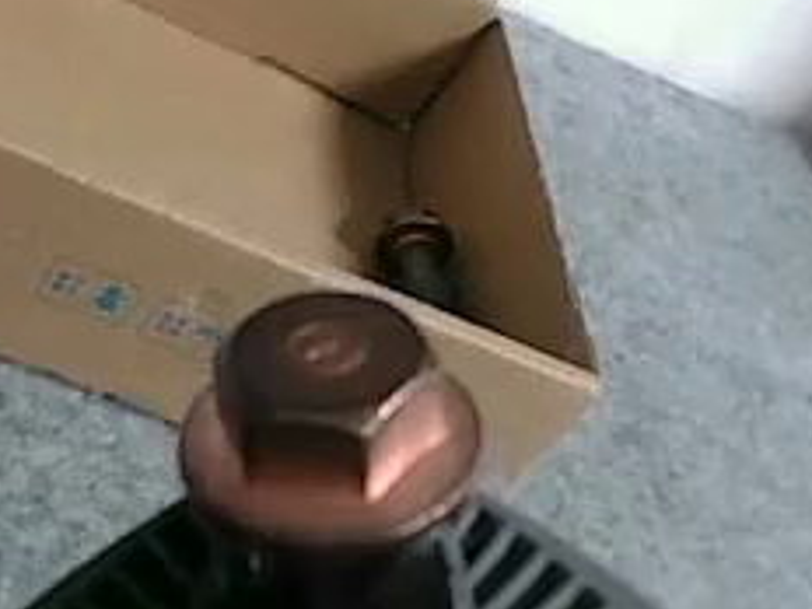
the copper-coloured hex-head bolt at <330, 439> width across: 2.0 cm.
camera proximity the box at <166, 85> vs the copper-coloured hex-head bolt at <330, 439>: The copper-coloured hex-head bolt.
3D dist the copper-coloured hex-head bolt at <330, 439> to the box at <166, 85>: 31.7 cm.
